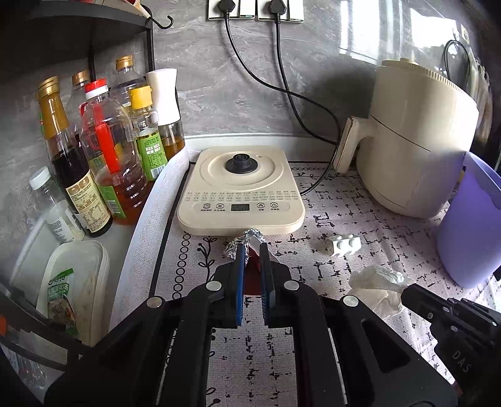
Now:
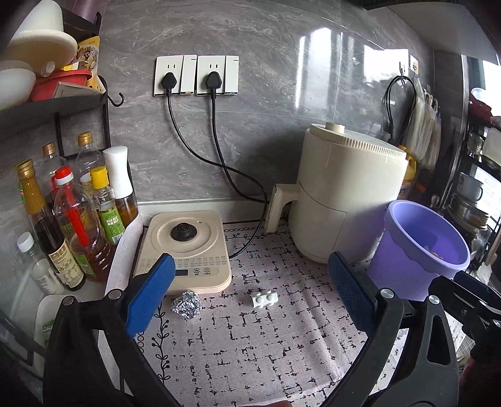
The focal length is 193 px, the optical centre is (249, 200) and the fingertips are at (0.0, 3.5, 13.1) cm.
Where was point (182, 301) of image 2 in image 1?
[243, 242]
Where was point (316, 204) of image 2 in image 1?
[399, 139]
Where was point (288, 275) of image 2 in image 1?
[364, 221]
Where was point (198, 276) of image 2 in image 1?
[263, 212]
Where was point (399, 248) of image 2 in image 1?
[486, 196]
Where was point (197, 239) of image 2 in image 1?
[258, 172]
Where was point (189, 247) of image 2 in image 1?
[249, 180]
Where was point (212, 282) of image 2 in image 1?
[282, 219]
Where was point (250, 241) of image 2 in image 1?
[319, 181]
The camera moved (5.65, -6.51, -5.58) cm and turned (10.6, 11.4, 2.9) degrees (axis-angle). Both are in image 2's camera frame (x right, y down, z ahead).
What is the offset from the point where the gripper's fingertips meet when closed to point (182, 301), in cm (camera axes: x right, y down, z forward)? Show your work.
Match in image 1: (243, 242)
Lens distortion: too large to triangulate
Depth: about 23.5 cm
Right of the camera: about -9.6 cm
Down from the camera: about 14.3 cm
From the fingertips = (right, down, depth) - fingertips = (-9.6, 14.3, 23.5) - (0.0, 3.5, 13.1) = (-9.6, 10.8, 10.4) cm
If I closed now, would that point be between the fingertips? no
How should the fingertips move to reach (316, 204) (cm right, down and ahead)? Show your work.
Match in image 1: (399, 139)
Lens distortion: too large to triangulate
Depth: about 32.7 cm
Right of the camera: about 11.8 cm
Down from the camera: about 0.6 cm
From the fingertips = (right, down, depth) - fingertips = (11.8, 0.6, 32.7) - (0.0, 3.5, 13.1) = (11.8, -2.9, 19.6) cm
If I closed now, would that point be between the fingertips? no
